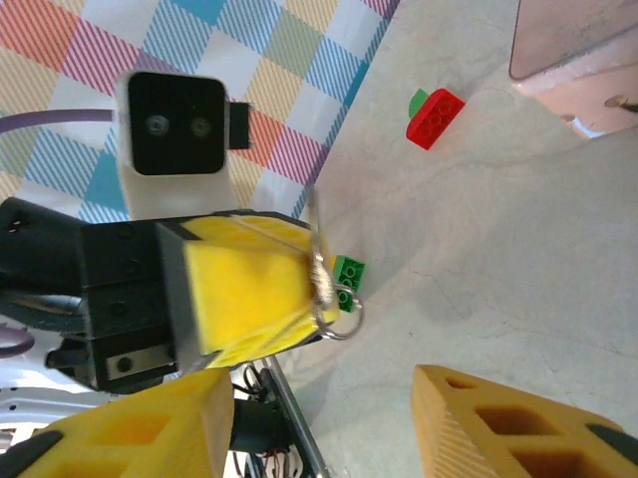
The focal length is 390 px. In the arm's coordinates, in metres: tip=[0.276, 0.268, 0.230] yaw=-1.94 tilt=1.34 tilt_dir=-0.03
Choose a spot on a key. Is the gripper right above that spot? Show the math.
Key: pixel (317, 260)
Where the gripper would land: right of the picture
Gap right in the picture ≈ 0.006 m, after correcting for the viewing angle (in raw pixels, the point is left of the landing spot)
Gap up in the picture ≈ 0.031 m
Picture right, in the arm's axes = (cos(yaw), sin(yaw)) = (cos(-1.94), sin(-1.94)) = (-0.361, -0.933)
Picture up, in the arm's axes = (-sin(yaw), cos(yaw)) = (0.933, -0.361)
Move = gap right · picture right + gap up · picture up = 0.006 · (-0.361, -0.933) + 0.031 · (0.933, -0.361) = (0.027, -0.017) m
Goal = tip + move = (0.276, 0.268) + (0.027, -0.017) = (0.303, 0.251) m
Length of the move = √(0.027² + (-0.017)²) = 0.032 m
Lined up (within 0.02 m)? 0.032 ≥ 0.02, so no
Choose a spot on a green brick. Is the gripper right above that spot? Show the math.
Green brick: pixel (350, 271)
Where the gripper would land: right of the picture
Gap right in the picture ≈ -0.220 m
Gap up in the picture ≈ 0.248 m
Picture right, in the arm's axes = (cos(yaw), sin(yaw)) = (cos(-1.94), sin(-1.94)) = (-0.361, -0.933)
Picture up, in the arm's axes = (-sin(yaw), cos(yaw)) = (0.933, -0.361)
Move = gap right · picture right + gap up · picture up = -0.220 · (-0.361, -0.933) + 0.248 · (0.933, -0.361) = (0.311, 0.116) m
Goal = tip + move = (0.276, 0.268) + (0.311, 0.116) = (0.587, 0.384) m
Length of the move = √(0.311² + 0.116²) = 0.332 m
Lined up (within 0.02 m)? 0.332 ≥ 0.02, so no
